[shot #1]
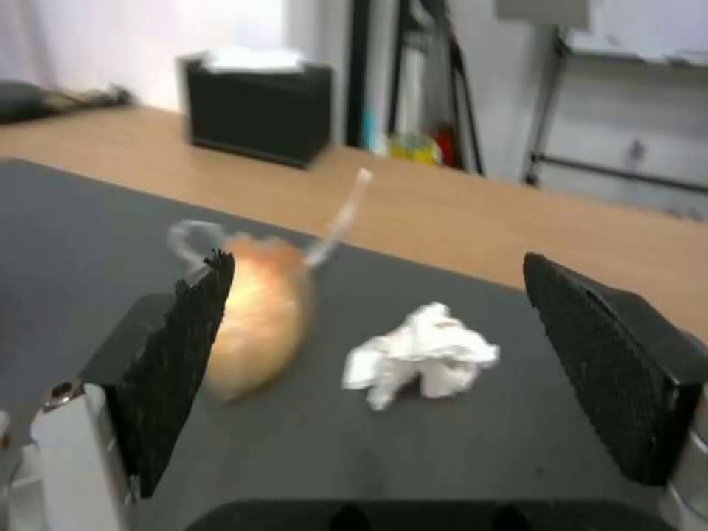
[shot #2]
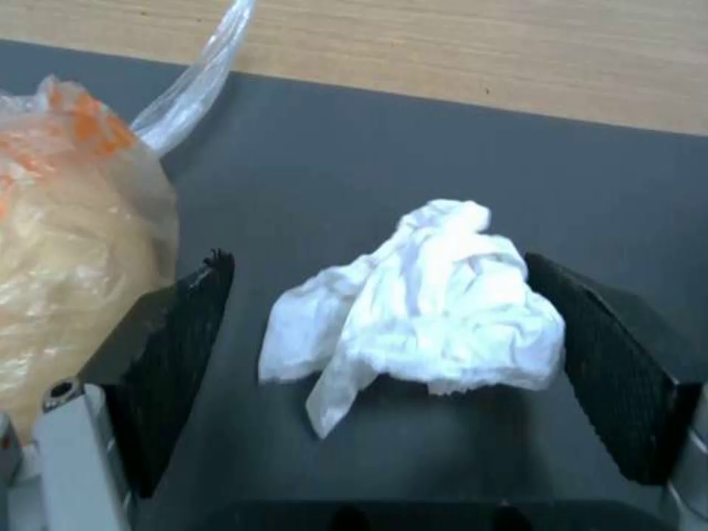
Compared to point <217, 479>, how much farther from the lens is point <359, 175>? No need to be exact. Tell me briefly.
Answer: Depth-wise, point <359, 175> exceeds point <217, 479> by 7 centimetres.
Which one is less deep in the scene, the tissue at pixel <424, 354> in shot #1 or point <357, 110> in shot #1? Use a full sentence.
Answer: Between the tissue at pixel <424, 354> in shot #1 and point <357, 110> in shot #1, the one closer to the camera is the tissue at pixel <424, 354> in shot #1.
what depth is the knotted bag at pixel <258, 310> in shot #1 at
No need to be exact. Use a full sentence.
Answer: Relative to the camera, the knotted bag at pixel <258, 310> in shot #1 sits at a depth of 22 centimetres.
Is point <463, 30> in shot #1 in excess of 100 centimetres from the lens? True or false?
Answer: true
